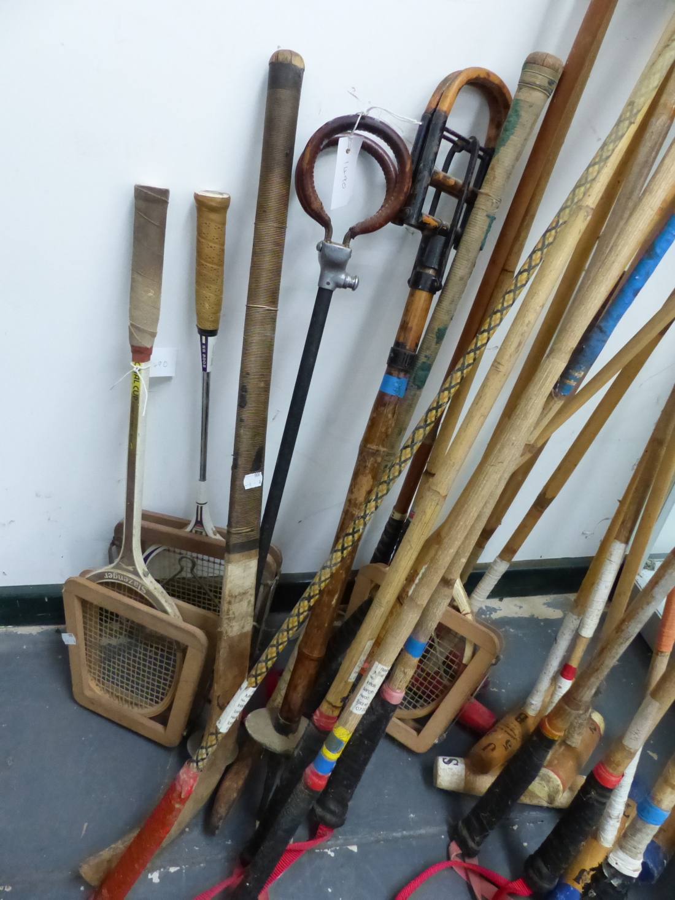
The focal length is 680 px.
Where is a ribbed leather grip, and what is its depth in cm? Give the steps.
Position in the image: (262, 295)
Endpoints: (237, 551), (288, 50)
Apparent size = √((288 − 237)² + (551 − 50)²) = 504 px
Actual size ≈ 58.8 cm
Depth = focal length × actual size ÷ apparent size = 680 × 58.8 ÷ 504 = 79.3 cm
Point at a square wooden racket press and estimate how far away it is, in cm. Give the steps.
Position in the image: (435, 670)
Endpoints: (387, 567), (447, 729)
Apparent size = √((447 − 387)² + (729 − 567)²) = 173 px
Actual size ≈ 25.1 cm
Depth = focal length × actual size ÷ apparent size = 680 × 25.1 ÷ 173 = 98.7 cm
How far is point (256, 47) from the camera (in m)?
0.73
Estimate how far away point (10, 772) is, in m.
0.89
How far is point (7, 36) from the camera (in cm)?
69.3
